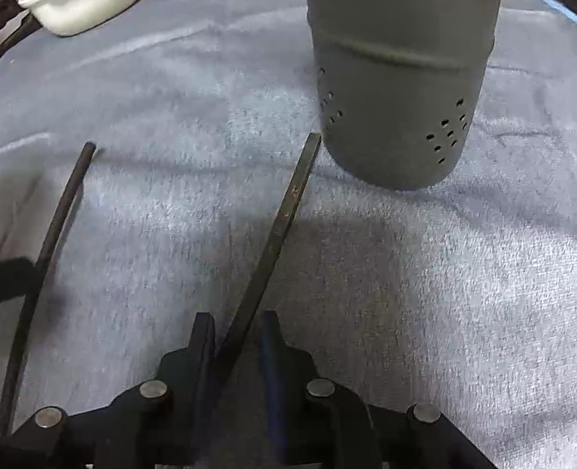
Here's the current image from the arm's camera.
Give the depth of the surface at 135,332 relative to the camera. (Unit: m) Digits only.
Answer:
0.132
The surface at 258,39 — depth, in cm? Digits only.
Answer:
23.6
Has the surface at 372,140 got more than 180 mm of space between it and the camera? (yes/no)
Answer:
No.
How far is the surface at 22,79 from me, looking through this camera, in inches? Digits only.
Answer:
11.4
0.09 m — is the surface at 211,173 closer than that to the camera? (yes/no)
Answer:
No.
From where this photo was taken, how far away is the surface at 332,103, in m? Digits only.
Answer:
0.135
